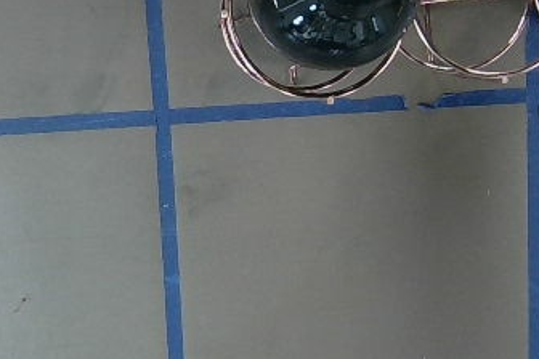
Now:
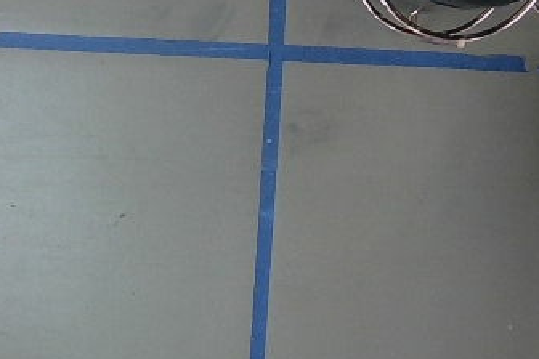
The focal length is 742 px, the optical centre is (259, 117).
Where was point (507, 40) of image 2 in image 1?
[384, 83]
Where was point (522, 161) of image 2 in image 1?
[414, 195]
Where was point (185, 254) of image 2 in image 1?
[93, 330]
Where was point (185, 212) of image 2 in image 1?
[88, 288]
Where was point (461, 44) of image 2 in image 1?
[330, 100]
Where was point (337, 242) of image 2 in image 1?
[246, 298]
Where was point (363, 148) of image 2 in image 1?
[260, 202]
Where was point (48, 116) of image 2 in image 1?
out of view
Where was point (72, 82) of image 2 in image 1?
out of view
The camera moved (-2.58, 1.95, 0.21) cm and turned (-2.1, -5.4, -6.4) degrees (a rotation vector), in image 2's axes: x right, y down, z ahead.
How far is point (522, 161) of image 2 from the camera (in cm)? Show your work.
In image 1: (414, 195)
Lens distortion: small
With the camera's turn undone = (414, 195) rotated by (2.1, 5.4, 6.4) degrees = (479, 190)
Disparity in x = 479 - 522 = -43 px
Pixels from centre = 479 - 259 = 220 px
Depth = (focal length * move right - pixels from centre * move ahead) / disparity = (742 * (-2.58) - 220 * 0.21) / (-43) = (-1914.36 - 46.2) / (-43) = -1960.56 / (-43) = 45.6 cm
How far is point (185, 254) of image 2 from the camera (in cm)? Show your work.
In image 1: (93, 330)
Lens distortion: small
With the camera's turn undone = (93, 330) rotated by (2.1, 5.4, 6.4) degrees = (146, 282)
Disparity in x = 146 - 185 = -39 px
Pixels from centre = 146 - 259 = -113 px
Depth = (focal length * move right - pixels from centre * move ahead) / disparity = (742 * (-2.58) - (-113) * 0.21) / (-39) = (-1914.36 - (-23.73)) / (-39) = -1890.63 / (-39) = 48.5 cm
